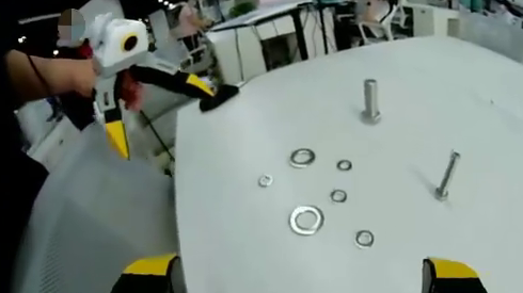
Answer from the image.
Between the small grey metal bolt located at <371, 114> and the small washer located at <305, 231>, the lens is nearest to the small washer.
The real-world width of the small washer located at <305, 231> is close to 3.3 cm.
The small grey metal bolt located at <371, 114> and the small washer located at <305, 231> sit about 20.0 cm from each other.
